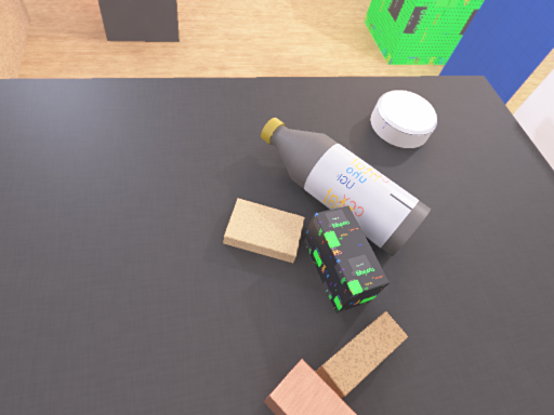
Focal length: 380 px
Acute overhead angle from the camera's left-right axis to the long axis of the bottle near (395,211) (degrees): 40°
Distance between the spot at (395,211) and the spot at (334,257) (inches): 3 inches
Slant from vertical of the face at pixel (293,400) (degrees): 90°
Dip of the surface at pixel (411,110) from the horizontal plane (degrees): 0°
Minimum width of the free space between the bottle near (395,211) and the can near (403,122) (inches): 4 inches
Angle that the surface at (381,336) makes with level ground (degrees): 0°
